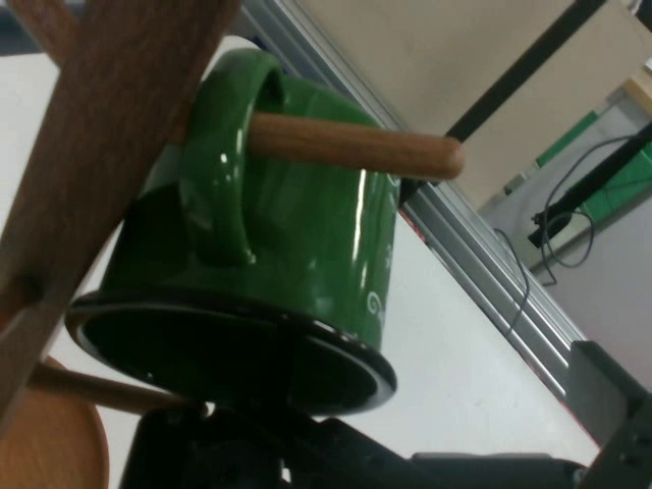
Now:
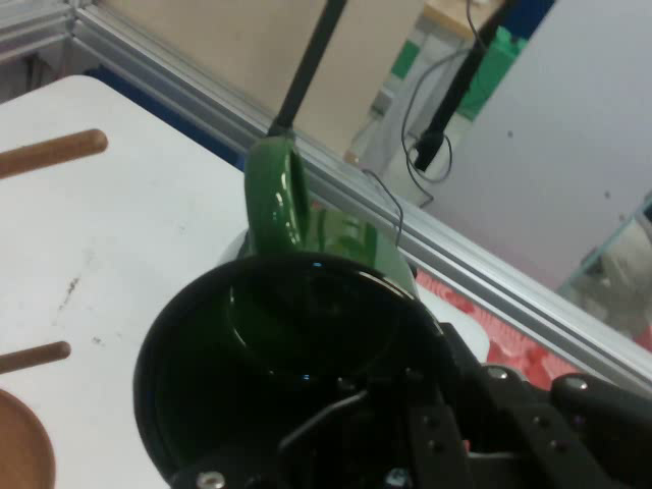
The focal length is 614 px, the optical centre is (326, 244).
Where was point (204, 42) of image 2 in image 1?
[370, 45]
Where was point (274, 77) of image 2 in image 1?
[433, 103]
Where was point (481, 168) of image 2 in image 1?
[620, 267]
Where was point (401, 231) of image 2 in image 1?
[521, 310]
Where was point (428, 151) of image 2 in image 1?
[550, 227]
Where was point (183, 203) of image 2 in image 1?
hidden
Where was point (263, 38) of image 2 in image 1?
[436, 58]
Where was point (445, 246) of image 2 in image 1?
[564, 341]
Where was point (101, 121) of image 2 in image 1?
hidden
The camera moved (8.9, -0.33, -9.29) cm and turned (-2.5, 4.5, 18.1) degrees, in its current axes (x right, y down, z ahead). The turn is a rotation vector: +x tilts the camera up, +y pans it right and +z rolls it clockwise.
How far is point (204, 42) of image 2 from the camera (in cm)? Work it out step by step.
Same point in image 1: (370, 45)
Lens distortion: small
Corrected for the turn = (370, 45) rotated by (2.5, -4.5, -18.1) degrees = (254, 19)
Disparity in x = 254 - 204 = 50 px
Pixels from centre = 254 - 326 = -72 px
Depth = (focal length · move right - pixels from centre · move ahead) / disparity = (614 · 8.9 - (-72) · (-9.29)) / 50 = (5464.6 - 668.88) / 50 = 4795.72 / 50 = 95.9 cm
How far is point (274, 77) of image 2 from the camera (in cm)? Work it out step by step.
Same point in image 1: (433, 103)
Lens distortion: small
Corrected for the turn = (433, 103) rotated by (2.5, -4.5, -18.1) degrees = (332, 57)
Disparity in x = 332 - 274 = 58 px
Pixels from centre = 332 - 326 = 6 px
Depth = (focal length · move right - pixels from centre · move ahead) / disparity = (614 · 8.9 - 6 · (-9.29)) / 58 = (5464.6 - (-55.74)) / 58 = 5520.34 / 58 = 95.2 cm
